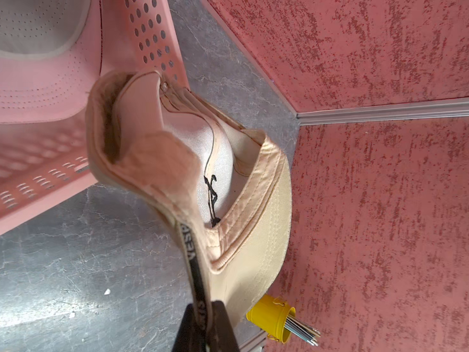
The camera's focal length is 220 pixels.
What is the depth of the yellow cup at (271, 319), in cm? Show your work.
Real size ≈ 9.9 cm
Edge pixels: (264, 330), (285, 301)
Size in the image = √((285 - 264)² + (330 - 301)²) = 36 px
Distance = focal length × real size / size in the image = 220 × 9.9 / 36 = 60.5 cm
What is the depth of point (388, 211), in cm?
61.9
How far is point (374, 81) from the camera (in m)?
0.542
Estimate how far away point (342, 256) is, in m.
0.675
